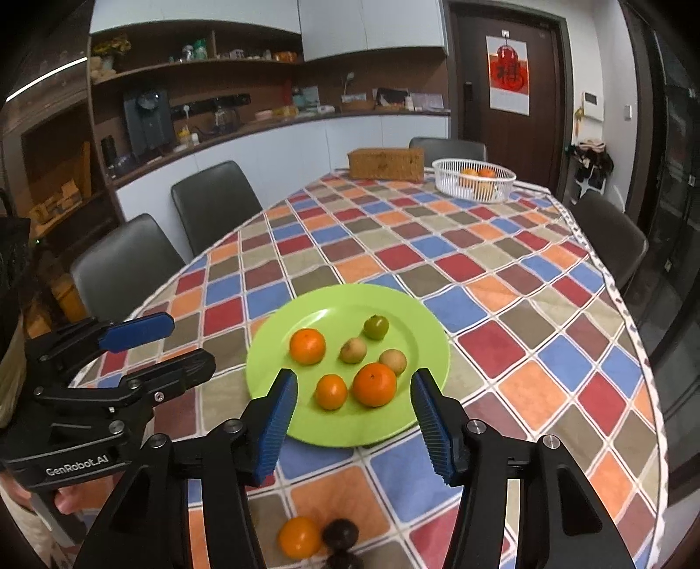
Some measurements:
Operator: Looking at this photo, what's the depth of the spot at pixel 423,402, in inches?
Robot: 4 inches
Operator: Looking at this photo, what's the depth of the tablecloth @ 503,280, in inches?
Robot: 15 inches
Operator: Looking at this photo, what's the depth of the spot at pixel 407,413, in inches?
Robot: 9 inches
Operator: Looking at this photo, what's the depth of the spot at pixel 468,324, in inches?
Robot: 13 inches
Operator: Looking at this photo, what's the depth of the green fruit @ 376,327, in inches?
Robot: 12 inches
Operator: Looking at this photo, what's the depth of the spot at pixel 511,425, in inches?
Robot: 8 inches
